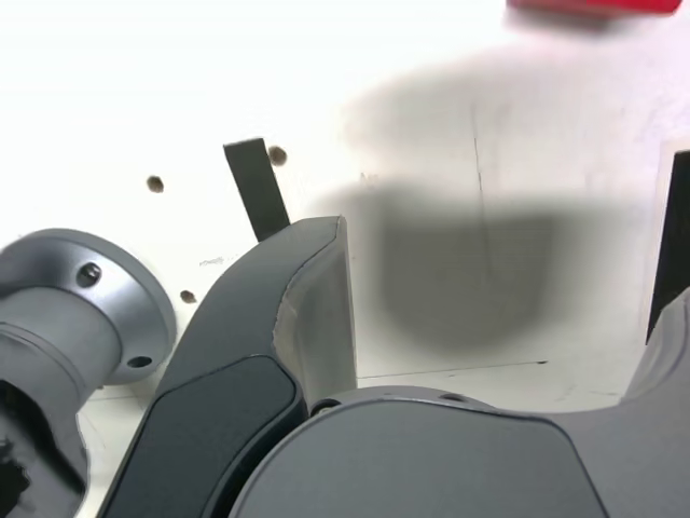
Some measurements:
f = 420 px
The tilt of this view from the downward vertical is 30 deg.
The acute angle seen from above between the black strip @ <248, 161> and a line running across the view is 76 deg.
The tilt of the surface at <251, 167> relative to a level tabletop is 0 deg.
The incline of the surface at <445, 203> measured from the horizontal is 0 deg.
